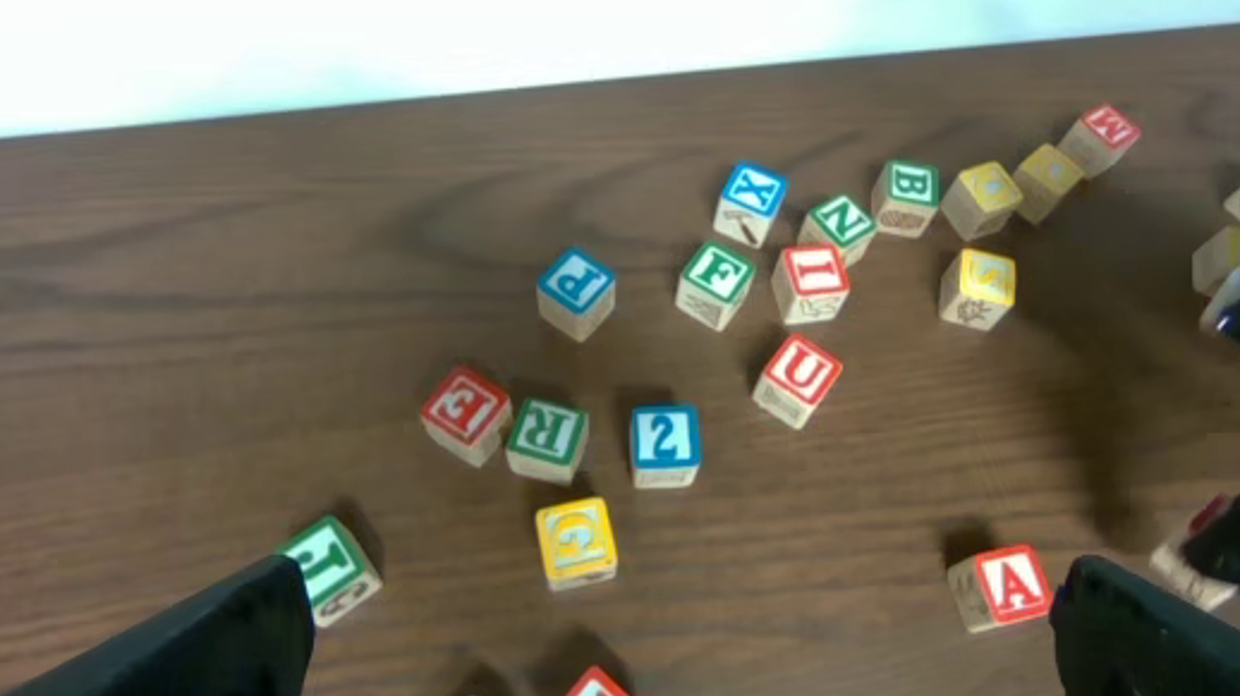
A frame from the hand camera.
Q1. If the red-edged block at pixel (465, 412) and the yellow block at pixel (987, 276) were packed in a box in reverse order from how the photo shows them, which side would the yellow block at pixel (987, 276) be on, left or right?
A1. Left.

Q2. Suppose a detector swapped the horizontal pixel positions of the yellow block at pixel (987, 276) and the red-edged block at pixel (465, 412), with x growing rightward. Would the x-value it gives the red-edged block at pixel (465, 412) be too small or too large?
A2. Too large.

